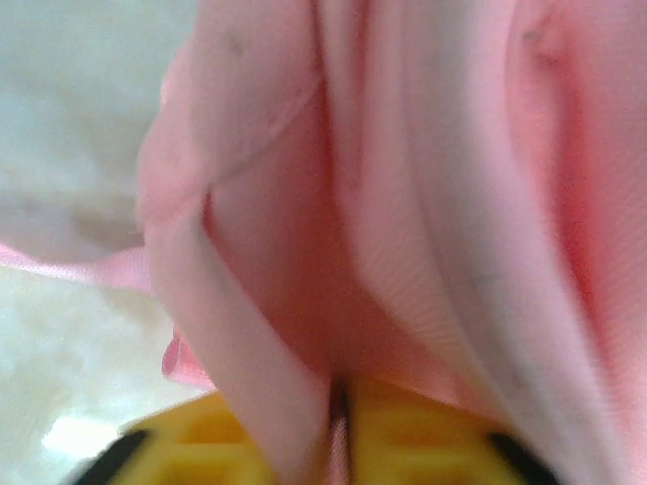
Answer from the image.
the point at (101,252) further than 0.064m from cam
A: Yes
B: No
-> A
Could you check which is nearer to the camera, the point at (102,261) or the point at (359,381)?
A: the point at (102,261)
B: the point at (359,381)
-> B
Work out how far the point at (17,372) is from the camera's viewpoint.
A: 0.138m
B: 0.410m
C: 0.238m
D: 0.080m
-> A
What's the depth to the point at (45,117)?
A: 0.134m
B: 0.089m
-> A
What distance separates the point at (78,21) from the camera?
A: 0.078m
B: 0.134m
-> B
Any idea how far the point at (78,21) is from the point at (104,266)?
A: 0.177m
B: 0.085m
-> B
